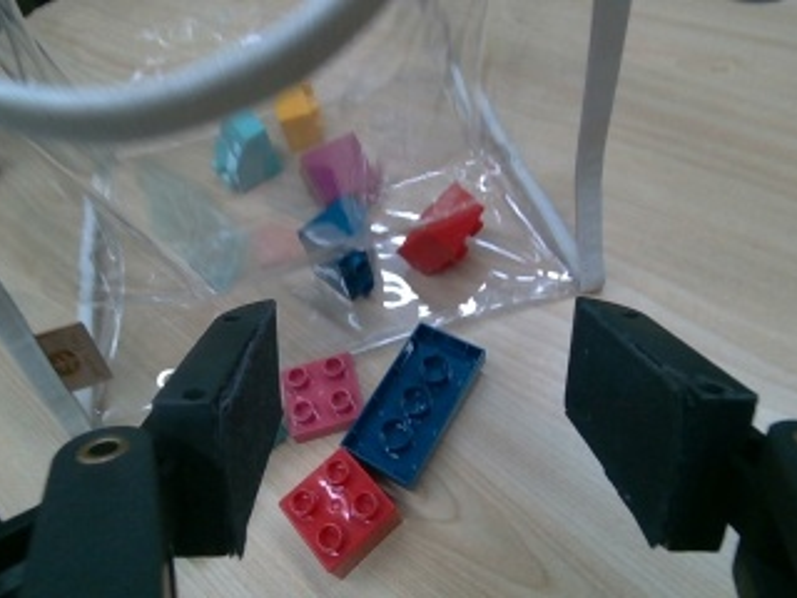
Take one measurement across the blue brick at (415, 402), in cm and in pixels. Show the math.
Actual size ≈ 3.2 cm
Opposite edges: (382, 383), (448, 422)
Size in the image = sqrt((448 - 382)^2 + (422 - 383)^2) = 77 px
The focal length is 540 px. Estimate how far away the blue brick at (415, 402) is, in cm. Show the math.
Depth = focal length * actual size / size in the image = 540 * 3.2 / 77 = 22.4 cm
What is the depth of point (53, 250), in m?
0.320
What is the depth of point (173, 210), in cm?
32.1
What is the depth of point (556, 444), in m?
0.210
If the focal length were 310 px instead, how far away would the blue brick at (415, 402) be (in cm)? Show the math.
Depth = focal length * actual size / size in the image = 310 * 3.2 / 77 = 12.9 cm
